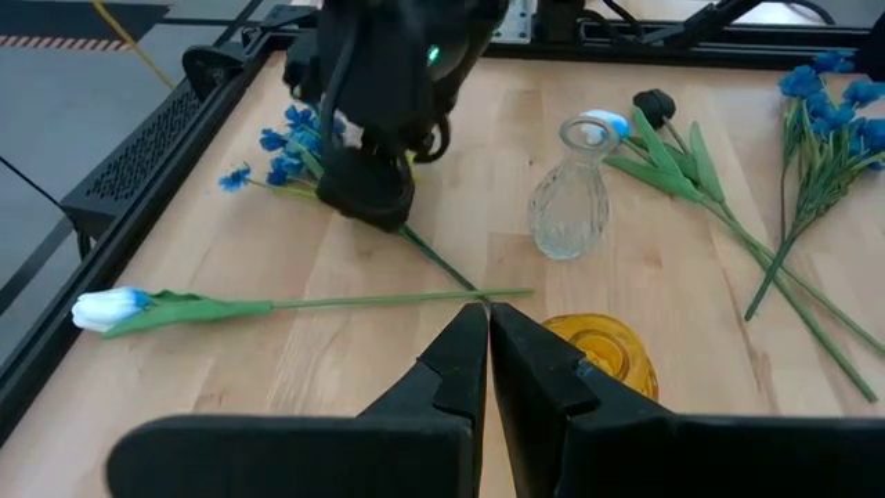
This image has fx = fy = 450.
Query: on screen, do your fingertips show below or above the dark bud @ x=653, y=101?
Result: below
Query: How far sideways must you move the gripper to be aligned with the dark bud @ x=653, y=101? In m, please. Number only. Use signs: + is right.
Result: 0.197
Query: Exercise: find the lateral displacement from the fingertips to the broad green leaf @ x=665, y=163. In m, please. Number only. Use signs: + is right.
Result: 0.188
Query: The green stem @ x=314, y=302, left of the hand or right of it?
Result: left
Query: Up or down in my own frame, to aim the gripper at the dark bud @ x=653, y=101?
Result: up
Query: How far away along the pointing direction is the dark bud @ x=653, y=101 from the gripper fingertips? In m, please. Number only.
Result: 0.378
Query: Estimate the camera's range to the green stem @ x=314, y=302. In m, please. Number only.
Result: 0.347
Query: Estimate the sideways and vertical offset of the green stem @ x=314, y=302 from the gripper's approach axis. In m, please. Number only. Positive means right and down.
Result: -0.113, 0.098
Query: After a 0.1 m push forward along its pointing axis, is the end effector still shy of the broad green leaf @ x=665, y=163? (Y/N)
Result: Y
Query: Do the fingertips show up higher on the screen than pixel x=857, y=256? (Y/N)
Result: N
